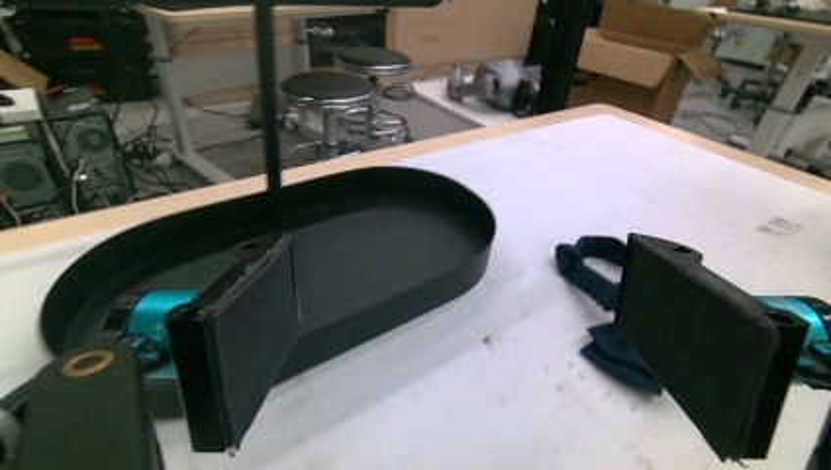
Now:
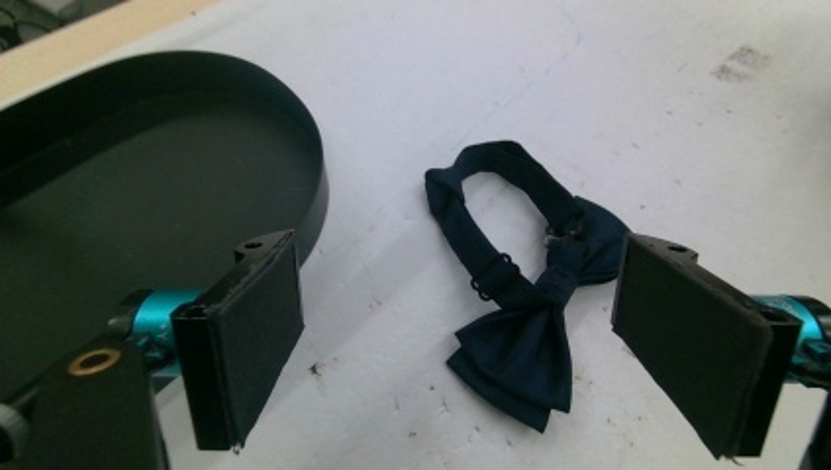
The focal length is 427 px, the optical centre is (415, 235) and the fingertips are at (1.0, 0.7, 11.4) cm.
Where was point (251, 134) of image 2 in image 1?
[436, 218]
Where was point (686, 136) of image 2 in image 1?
[742, 259]
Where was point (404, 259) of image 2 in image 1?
[543, 294]
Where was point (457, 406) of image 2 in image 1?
[591, 378]
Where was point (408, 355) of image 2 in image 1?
[552, 343]
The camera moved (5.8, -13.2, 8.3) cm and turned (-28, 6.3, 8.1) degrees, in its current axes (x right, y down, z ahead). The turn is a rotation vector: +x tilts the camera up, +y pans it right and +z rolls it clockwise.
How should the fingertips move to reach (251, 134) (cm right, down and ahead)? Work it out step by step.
In image 1: (436, 218)
Lens distortion: small
With the camera's turn undone = (436, 218) rotated by (28, -6.3, -8.1) degrees = (368, -14)
Shift in y = -14 − 134 = -148 px
Pixels from centre = -14 − 235 = -249 px
Depth = (focal length × move down − pixels from centre × move ahead) / shift = (427 × (-13.2) − (-249) × 8.3) / (-148) = (-5636.4 − (-2066.7)) / (-148) = -3569.7 / (-148) = 24.1 cm
Right of the camera = (x − centre x) × depth / focal length = (251 − 415) × 24.1 / 427 = -9.3 cm
Down from the camera = (y − centre y) × depth / focal length = (134 − 235) × 24.1 / 427 = -5.7 cm
Offset = (right, down, depth) − fingertips = (-9.3, -5.7, 24.1) − (1.0, 0.7, 11.4) = (-10.3, -6.4, 12.7) cm
Is that point where the fingertips would close? no
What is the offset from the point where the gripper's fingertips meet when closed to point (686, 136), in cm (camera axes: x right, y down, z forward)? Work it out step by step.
In image 1: (742, 259)
Lens distortion: small
With the camera's turn undone = (742, 259) rotated by (28, -6.3, -8.1) degrees = (692, -3)
Shift in y = -3 − 136 = -139 px
Pixels from centre = -3 − 235 = -238 px
Depth = (focal length × move down − pixels from centre × move ahead) / shift = (427 × (-13.2) − (-238) × 8.3) / (-139) = (-5636.4 − (-1975.4)) / (-139) = -3661 / (-139) = 26.3 cm
Right of the camera ≈ 16.9 cm
Down from the camera ≈ -6.2 cm
Offset = (right, down, depth) − fingertips = (16.9, -6.2, 26.3) − (1.0, 0.7, 11.4) = (15.9, -6.9, 14.9) cm
Is that point where the fingertips would close? no
